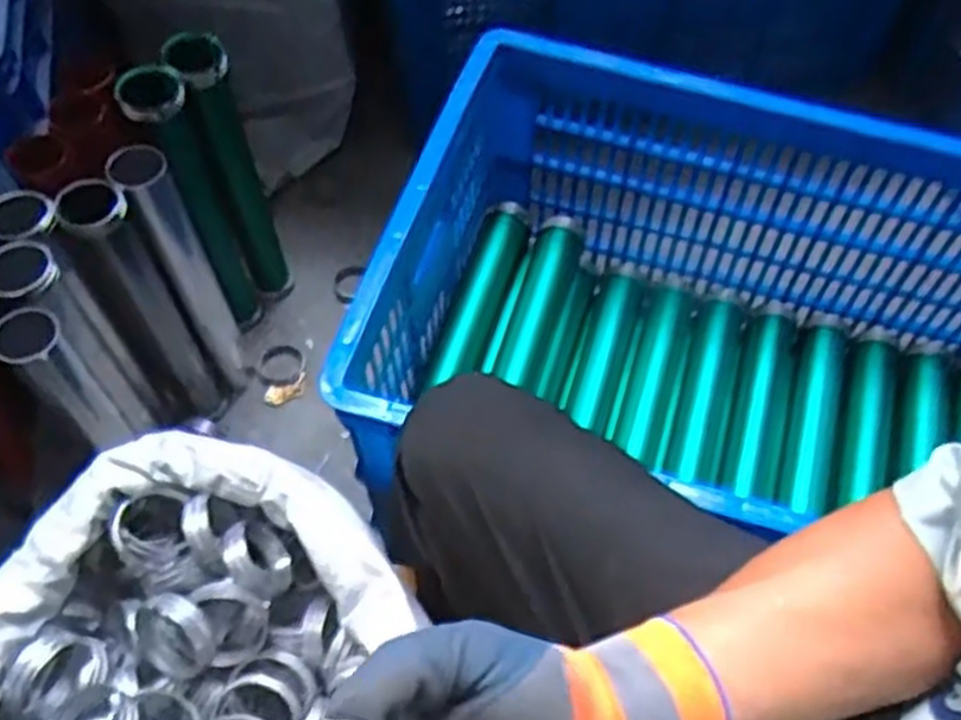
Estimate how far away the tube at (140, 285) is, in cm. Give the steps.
Edge pixels: (78, 182), (197, 415)
Physical size ≈ 28.2 cm
Size in the image = √((197 - 78)² + (415 - 182)²) = 262 px
Focal length ≈ 860 px
Depth = focal length × physical size / size in the image = 860 × 28.2 / 262 = 92.6 cm
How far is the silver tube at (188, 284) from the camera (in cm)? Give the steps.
Edge pixels: (120, 150), (248, 382)
Physical size ≈ 28.4 cm
Size in the image = √((248 - 120)² + (382 - 150)²) = 265 px
Depth = focal length × physical size / size in the image = 860 × 28.4 / 265 = 92.2 cm
